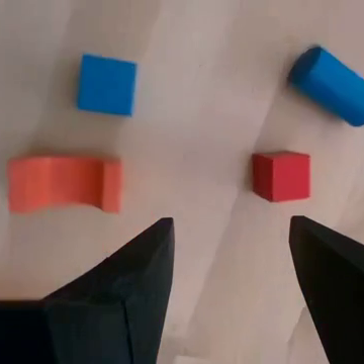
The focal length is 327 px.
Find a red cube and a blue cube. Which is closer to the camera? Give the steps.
Red cube: pixel (280, 175), depth: about 21.6 cm
Blue cube: pixel (106, 83), depth: about 18.1 cm
Depths: 18.1 < 21.6
Closer to the camera: blue cube
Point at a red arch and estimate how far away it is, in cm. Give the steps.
Pixel: (63, 182)
Opposite edges: (8, 183), (121, 184)
Span in pixels = sqrt((121 - 8)^2 + (184 - 183)^2) = 113 px
Actual span: about 6.2 cm
Depth = focal length * actual span / span in pixels = 327 * 6.2 / 113 = 17.9 cm
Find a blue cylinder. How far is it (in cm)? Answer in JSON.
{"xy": [336, 85], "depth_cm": 21.7}
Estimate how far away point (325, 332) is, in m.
0.08
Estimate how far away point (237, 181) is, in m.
0.24
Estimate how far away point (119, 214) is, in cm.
22.6
